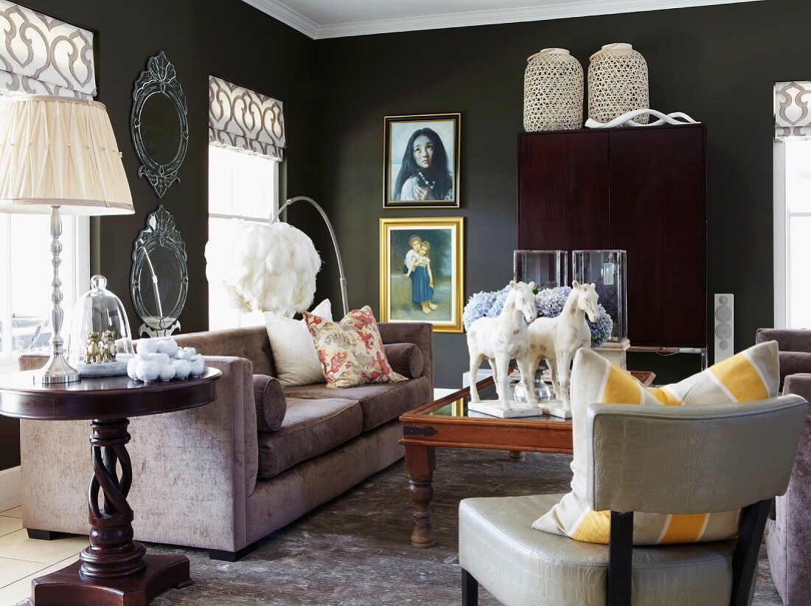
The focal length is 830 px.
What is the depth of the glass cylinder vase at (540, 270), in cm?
514.5
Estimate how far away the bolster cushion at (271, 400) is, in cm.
334.6
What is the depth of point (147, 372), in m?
2.65
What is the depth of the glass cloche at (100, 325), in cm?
281.6
